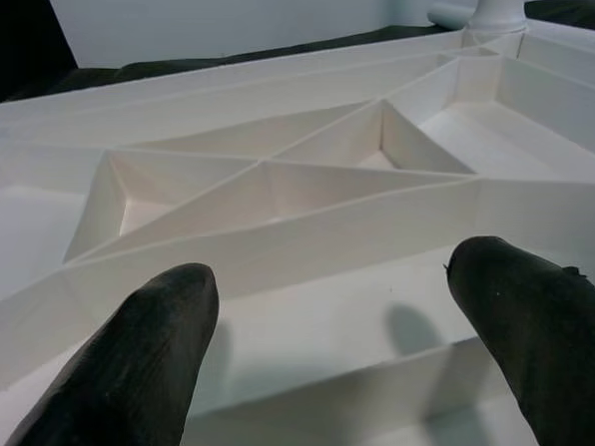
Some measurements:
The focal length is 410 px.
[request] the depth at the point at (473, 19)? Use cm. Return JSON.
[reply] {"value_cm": 38.1}
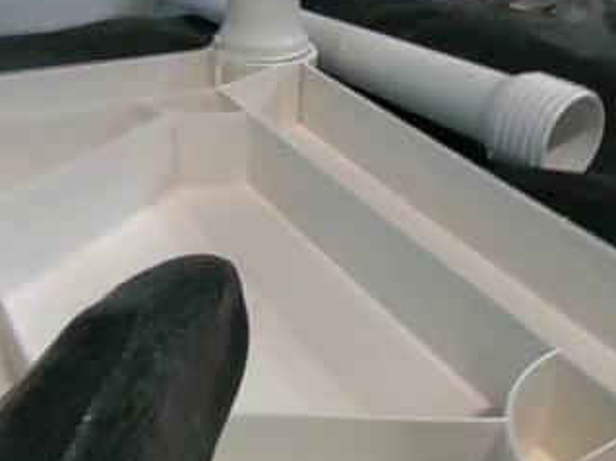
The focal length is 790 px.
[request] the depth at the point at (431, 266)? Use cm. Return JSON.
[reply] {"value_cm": 26.8}
